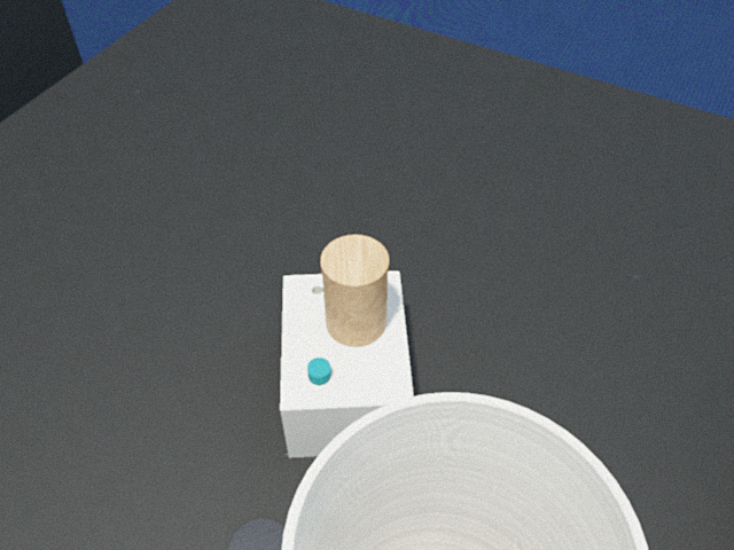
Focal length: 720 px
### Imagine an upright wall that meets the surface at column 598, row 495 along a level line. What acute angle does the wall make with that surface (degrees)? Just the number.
3

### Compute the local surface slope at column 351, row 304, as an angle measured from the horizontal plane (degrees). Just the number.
90

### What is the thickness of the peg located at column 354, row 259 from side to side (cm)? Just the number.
2.6

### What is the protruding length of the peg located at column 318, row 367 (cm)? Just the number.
0.6

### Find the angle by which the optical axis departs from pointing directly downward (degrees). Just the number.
40

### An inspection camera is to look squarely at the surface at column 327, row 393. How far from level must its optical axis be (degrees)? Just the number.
90

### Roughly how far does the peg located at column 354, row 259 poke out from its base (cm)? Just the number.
4.0

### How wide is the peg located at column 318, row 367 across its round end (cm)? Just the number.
1.0

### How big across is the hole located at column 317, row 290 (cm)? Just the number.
0.5

